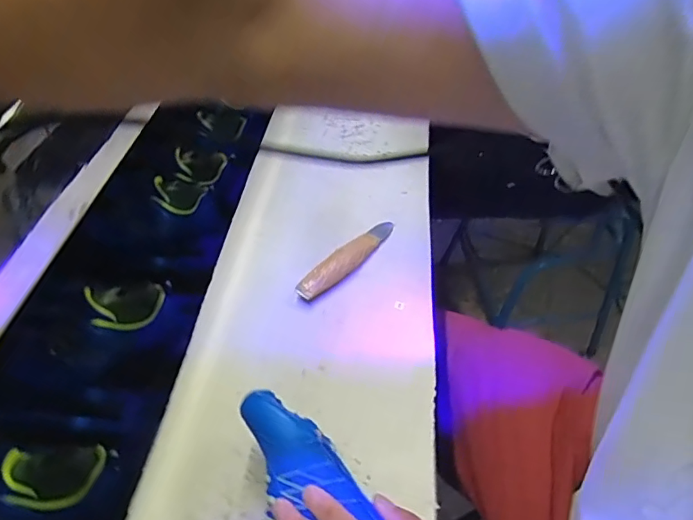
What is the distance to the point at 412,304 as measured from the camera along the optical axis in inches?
22.76

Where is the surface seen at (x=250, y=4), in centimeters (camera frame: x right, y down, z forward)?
(-3.5, -9.4, 18.4)

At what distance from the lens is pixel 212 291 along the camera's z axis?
569mm

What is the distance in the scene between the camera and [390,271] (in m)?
0.608

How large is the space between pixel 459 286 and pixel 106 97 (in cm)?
146.3

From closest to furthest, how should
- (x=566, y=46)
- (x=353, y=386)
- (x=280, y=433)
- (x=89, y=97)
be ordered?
(x=566, y=46)
(x=89, y=97)
(x=280, y=433)
(x=353, y=386)

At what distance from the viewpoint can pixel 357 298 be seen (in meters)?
0.576

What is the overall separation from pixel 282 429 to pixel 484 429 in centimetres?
31.3

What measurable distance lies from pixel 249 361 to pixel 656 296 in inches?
14.76

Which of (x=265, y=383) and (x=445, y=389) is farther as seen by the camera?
(x=445, y=389)

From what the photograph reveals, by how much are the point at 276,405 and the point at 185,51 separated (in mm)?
281

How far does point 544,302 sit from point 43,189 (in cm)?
133.7

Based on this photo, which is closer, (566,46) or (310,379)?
(566,46)

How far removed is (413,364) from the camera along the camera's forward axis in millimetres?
526

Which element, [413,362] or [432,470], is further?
[413,362]

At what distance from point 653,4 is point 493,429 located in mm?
523

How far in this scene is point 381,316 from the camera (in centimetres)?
56.8

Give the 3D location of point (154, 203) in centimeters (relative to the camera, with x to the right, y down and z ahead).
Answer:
(-26.5, -7.8, 69.0)

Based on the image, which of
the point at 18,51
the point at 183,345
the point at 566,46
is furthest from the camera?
the point at 183,345

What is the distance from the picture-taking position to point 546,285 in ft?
4.927

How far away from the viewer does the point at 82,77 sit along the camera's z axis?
219 millimetres

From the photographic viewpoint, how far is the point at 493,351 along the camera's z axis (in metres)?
0.704

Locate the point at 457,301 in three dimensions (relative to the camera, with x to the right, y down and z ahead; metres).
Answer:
(0.356, 0.133, 1.607)
